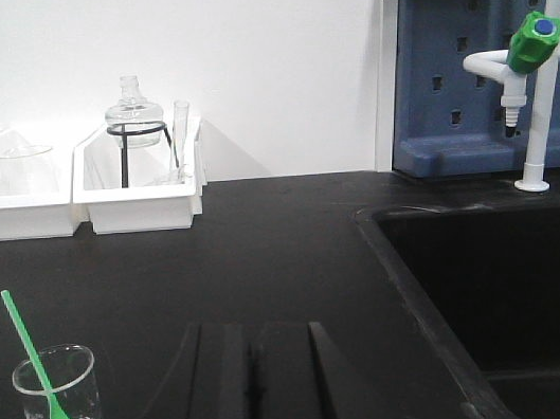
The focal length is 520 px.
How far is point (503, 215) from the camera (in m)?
0.702
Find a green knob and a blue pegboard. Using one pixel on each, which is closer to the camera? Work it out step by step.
Green knob: pixel (535, 41), depth ≈ 48.7 cm
Blue pegboard: pixel (450, 133), depth ≈ 84.6 cm
Comparison: 48.7 < 84.6
Closer: green knob
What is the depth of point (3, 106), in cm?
83.6
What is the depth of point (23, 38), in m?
0.799
